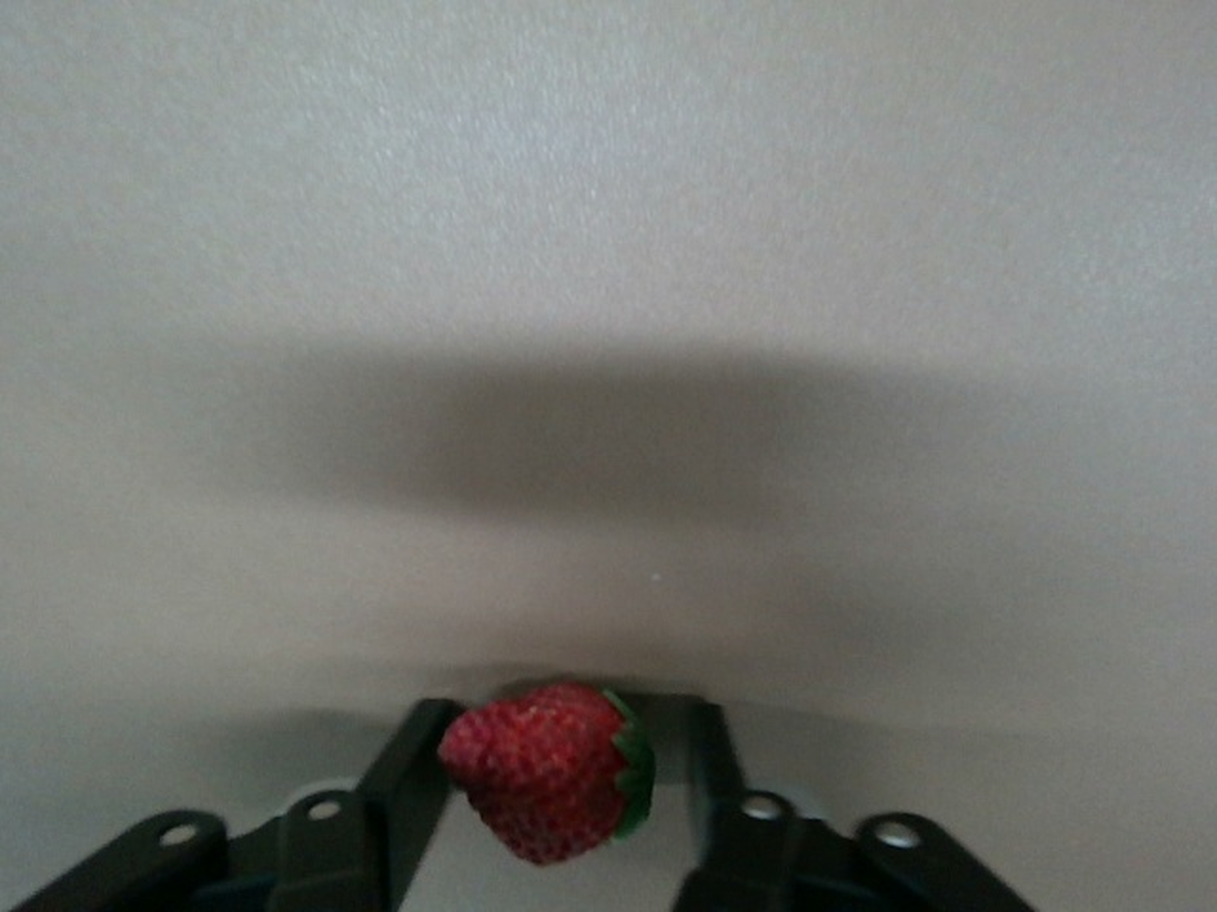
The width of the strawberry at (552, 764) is 32mm.
